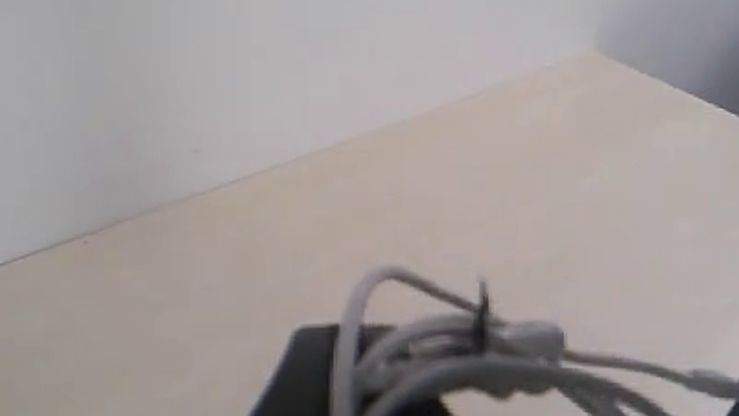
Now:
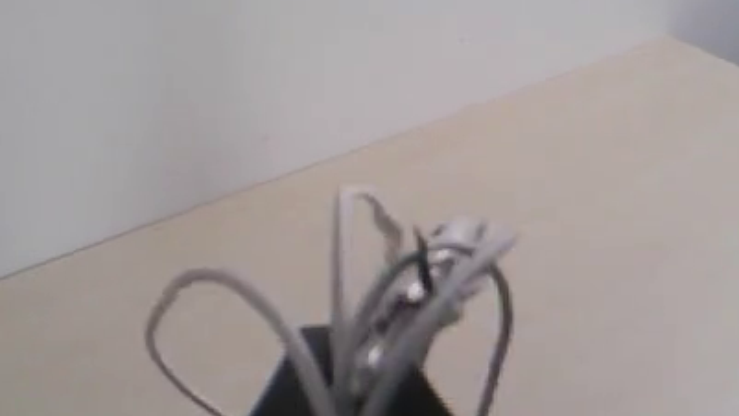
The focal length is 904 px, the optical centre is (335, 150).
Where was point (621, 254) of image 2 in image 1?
[549, 265]
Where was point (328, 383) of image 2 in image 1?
on the gripper
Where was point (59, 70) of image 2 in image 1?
out of view
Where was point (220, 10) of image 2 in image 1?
[153, 21]
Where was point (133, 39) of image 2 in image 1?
[64, 49]
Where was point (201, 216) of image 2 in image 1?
[134, 228]
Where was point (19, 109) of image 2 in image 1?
out of view
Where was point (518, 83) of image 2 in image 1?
[451, 97]
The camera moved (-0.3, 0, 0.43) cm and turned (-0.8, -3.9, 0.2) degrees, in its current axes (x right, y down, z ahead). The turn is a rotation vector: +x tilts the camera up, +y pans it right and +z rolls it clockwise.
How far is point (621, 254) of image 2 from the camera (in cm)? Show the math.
In image 1: (549, 265)
Lens distortion: small
Without the rotation = (549, 265) rotated by (0.8, 3.9, -0.2) degrees = (615, 253)
Disparity in x = 615 - 621 = -6 px, too small to triangulate
Depth by eye ≈ 69.4 cm
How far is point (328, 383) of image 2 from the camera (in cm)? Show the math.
In image 1: it moves with the camera, so can't triangulate
Depth by eye ≈ 9.8 cm
